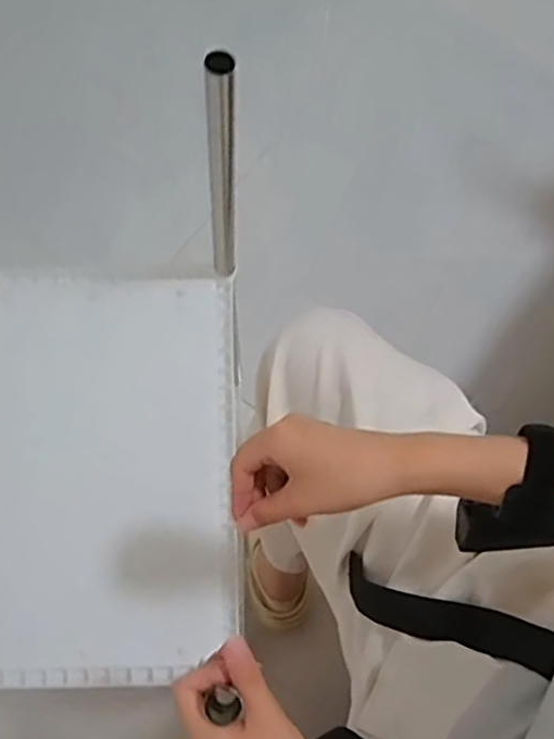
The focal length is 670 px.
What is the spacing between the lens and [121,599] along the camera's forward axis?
24.04 inches

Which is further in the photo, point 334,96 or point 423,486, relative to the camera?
point 334,96

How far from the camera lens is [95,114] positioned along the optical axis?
165.8 cm

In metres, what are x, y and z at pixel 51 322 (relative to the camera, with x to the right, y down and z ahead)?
(-0.233, -0.038, 0.711)

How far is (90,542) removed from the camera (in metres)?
0.622

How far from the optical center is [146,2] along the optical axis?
1552 millimetres

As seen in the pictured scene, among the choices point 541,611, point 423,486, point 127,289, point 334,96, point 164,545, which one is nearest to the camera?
point 423,486

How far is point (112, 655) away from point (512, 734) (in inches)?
15.07

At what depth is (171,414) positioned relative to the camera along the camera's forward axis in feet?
2.260

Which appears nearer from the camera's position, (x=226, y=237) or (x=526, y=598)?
(x=526, y=598)

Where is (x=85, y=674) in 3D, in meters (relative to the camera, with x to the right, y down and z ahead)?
(-0.185, 0.295, 0.585)

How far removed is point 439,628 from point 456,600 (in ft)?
0.080

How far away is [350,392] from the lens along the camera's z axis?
1.966 feet

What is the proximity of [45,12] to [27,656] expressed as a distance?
4.511ft

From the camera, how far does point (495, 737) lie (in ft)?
1.185

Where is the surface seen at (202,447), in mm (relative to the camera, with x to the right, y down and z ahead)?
(-77, 88, 688)

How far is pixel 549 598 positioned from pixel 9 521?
47.5 centimetres

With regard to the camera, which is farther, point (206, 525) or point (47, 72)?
point (47, 72)

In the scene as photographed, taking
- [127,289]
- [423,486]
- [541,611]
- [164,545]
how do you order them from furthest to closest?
[127,289]
[164,545]
[541,611]
[423,486]

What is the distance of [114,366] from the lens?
0.689 meters

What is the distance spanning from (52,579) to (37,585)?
0.015 meters

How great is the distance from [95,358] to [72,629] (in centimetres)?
27.1

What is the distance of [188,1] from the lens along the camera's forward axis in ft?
5.051
